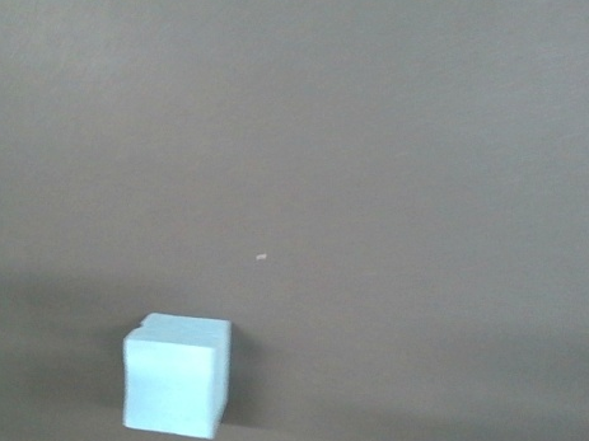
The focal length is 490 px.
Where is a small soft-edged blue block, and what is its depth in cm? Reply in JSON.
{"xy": [176, 356], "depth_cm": 29.0}
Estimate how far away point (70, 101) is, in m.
0.328
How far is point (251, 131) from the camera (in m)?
0.318
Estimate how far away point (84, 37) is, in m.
0.318
